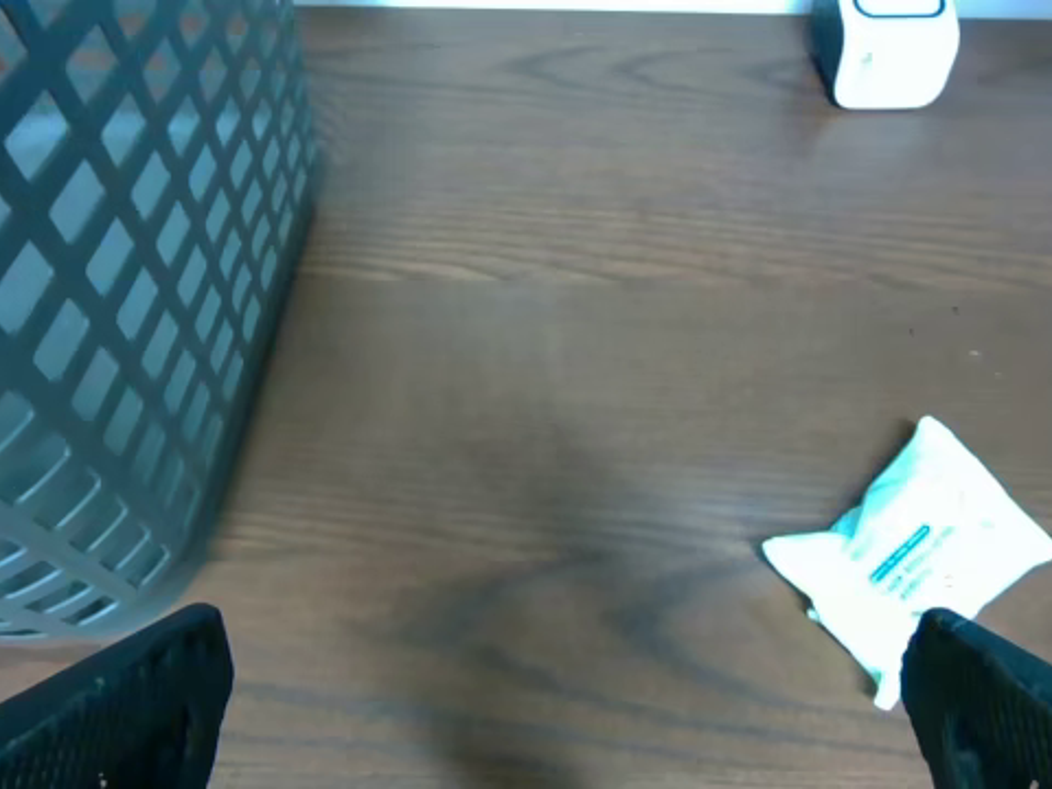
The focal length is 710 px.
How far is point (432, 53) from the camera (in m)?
0.601
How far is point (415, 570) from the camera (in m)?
0.341
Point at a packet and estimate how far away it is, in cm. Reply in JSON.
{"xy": [939, 540], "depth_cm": 32.8}
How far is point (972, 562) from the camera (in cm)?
33.4
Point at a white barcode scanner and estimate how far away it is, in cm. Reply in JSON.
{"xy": [886, 42], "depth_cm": 51.8}
